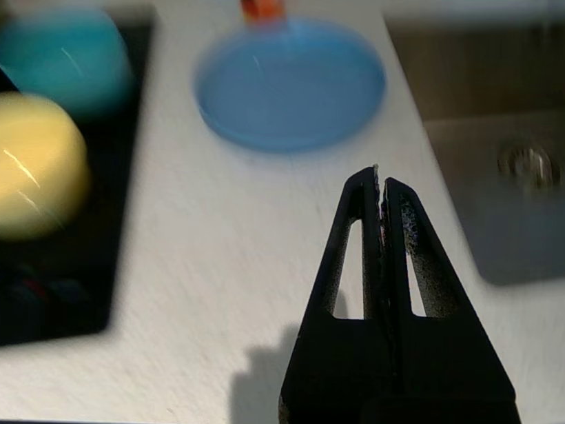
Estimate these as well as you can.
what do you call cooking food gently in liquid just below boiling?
simmering

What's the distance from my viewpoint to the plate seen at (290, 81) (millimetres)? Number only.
502

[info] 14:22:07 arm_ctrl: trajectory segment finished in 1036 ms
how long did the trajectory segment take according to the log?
the log says it took 1036 ms.

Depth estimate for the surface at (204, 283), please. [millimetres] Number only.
369

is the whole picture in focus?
no, the gripper is fairly sharp but most of the background is blurry.

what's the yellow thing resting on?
the black surface on the left

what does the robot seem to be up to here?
it seems to be moving its gripper over a toy-like kitchen counter, maybe to handle some dishes, but the exact task isn't clear.

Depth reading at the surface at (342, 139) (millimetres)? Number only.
448

